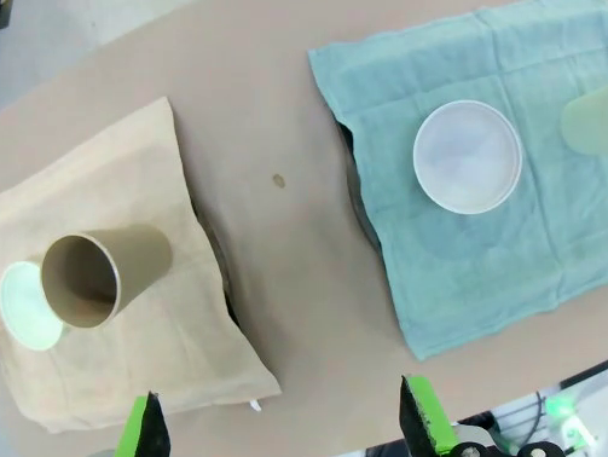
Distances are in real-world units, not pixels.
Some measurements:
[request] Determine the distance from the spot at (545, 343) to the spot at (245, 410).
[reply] 394 mm
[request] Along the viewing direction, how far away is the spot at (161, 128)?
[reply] 473 mm
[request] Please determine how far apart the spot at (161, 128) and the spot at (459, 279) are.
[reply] 379 mm
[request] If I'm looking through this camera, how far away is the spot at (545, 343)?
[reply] 485 mm
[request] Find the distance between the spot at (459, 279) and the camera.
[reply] 471 mm
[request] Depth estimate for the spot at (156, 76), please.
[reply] 484 mm
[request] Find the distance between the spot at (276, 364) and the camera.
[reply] 514 mm
